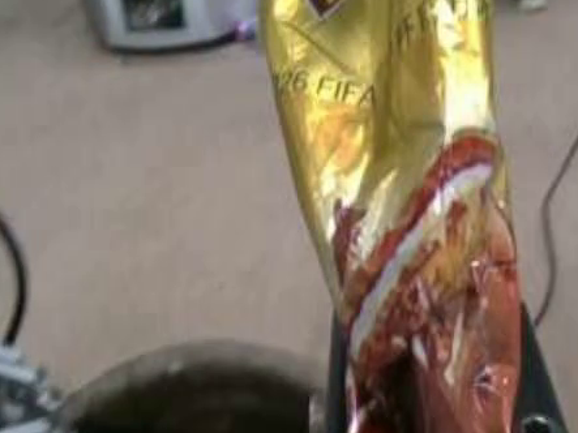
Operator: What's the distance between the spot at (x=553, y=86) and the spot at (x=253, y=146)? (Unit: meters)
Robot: about 0.70 meters
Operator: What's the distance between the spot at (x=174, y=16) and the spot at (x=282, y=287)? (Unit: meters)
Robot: about 0.95 meters
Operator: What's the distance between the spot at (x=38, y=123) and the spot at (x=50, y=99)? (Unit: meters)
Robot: about 0.10 meters
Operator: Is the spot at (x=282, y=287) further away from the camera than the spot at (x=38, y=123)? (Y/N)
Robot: N
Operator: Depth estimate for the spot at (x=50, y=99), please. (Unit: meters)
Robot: about 1.68 meters
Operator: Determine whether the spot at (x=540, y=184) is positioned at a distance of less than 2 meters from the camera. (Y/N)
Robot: Y
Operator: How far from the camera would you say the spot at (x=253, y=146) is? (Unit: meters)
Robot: about 1.39 meters
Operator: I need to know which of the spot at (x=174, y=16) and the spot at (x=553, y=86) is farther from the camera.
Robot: the spot at (x=174, y=16)
